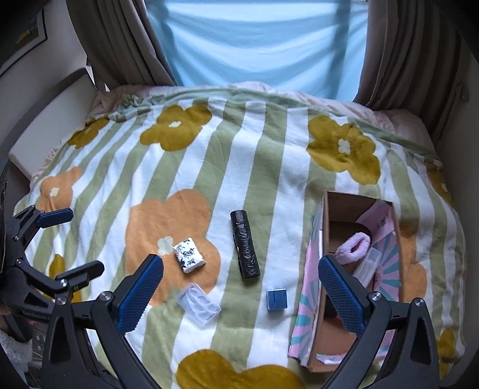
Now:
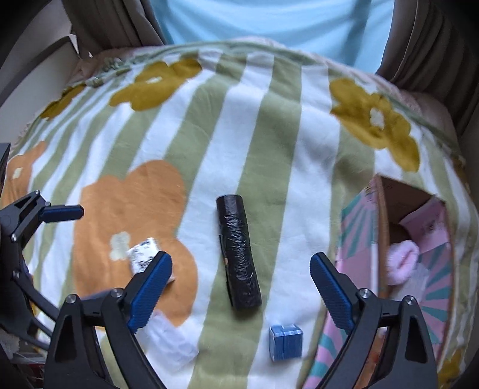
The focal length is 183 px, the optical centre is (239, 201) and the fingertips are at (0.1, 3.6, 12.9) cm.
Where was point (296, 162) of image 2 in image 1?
[280, 188]
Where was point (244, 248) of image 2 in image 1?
[248, 240]
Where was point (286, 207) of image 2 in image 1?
[273, 216]
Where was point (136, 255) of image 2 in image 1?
[181, 248]
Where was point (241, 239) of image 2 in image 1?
[246, 235]
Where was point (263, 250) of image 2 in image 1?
[260, 243]
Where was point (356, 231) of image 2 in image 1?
[316, 229]
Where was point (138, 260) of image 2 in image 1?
[182, 251]
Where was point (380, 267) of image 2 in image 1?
[324, 250]
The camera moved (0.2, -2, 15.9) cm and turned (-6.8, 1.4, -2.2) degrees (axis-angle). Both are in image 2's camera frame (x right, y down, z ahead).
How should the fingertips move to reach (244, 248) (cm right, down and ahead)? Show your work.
Match in image 1: (248, 240)
Lens distortion: small
Without the rotation = (248, 240) rotated by (6.8, -1.4, 2.2) degrees = (242, 218)
Shift in y = 218 - 248 = -30 px
Pixels from centre = 218 - 201 = 17 px
Depth = (focal length × move down - pixels from centre × move ahead) / shift = (183 × (-2) - 17 × 15.9) / (-30) = (-366 - 270.3) / (-30) = -636.3 / (-30) = 21.2 cm
Right of the camera = (x - centre x) × depth / focal length = (244 - 239) × 21.2 / 183 = 0.6 cm
Down from the camera = (y - centre y) × depth / focal length = (248 - 201) × 21.2 / 183 = 5.4 cm
Offset = (right, down, depth) - fingertips = (0.6, 5.4, 21.2) - (0.1, 3.6, 12.9) = (0.5, 1.8, 8.3) cm
Between the fingers? no
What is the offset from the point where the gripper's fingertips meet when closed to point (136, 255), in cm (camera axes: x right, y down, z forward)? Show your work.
Match in image 1: (181, 248)
Lens distortion: too large to triangulate
Estimated depth ≈ 20.4 cm
Right of the camera ≈ -13.3 cm
Down from the camera ≈ 7.0 cm
Offset = (right, down, depth) - fingertips = (-13.3, 7.0, 20.4) - (0.1, 3.6, 12.9) = (-13.4, 3.4, 7.5) cm
Between the fingers? no
